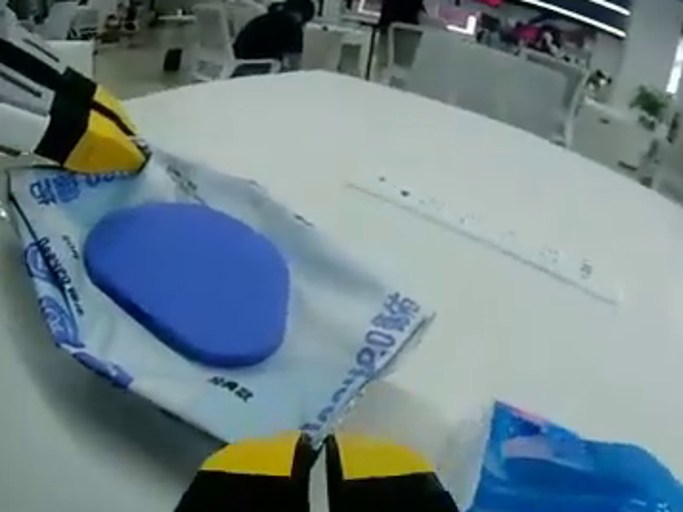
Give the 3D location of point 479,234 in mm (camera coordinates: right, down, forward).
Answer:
(131, -21, 371)

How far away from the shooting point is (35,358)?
0.562ft

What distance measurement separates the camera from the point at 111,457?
143 millimetres

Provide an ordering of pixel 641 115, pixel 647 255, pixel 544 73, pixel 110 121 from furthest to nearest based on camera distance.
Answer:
1. pixel 641 115
2. pixel 544 73
3. pixel 647 255
4. pixel 110 121

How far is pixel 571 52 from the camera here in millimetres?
4258

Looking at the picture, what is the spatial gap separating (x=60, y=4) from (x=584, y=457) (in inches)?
116.69

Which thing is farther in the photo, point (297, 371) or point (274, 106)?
point (274, 106)

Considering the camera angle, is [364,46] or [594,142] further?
[364,46]

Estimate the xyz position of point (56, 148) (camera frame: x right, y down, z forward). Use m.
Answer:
(-0.134, -0.051, 0.152)

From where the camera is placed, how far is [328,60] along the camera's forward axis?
3456 millimetres

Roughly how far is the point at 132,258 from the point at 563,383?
26.2 centimetres

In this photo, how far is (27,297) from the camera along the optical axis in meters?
0.205

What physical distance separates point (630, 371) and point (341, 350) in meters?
0.237

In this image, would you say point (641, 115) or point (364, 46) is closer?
point (641, 115)

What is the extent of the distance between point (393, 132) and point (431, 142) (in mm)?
60

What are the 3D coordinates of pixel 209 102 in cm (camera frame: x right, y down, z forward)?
(-21.6, -25.7, 61.6)

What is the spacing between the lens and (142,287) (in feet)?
0.542

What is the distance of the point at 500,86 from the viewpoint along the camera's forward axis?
1023 millimetres

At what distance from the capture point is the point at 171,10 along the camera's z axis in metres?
4.298

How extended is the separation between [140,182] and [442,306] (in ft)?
0.683

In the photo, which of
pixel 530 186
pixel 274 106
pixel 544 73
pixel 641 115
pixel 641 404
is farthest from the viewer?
pixel 641 115

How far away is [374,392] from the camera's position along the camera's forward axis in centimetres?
20.5

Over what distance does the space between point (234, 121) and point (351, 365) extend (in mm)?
470
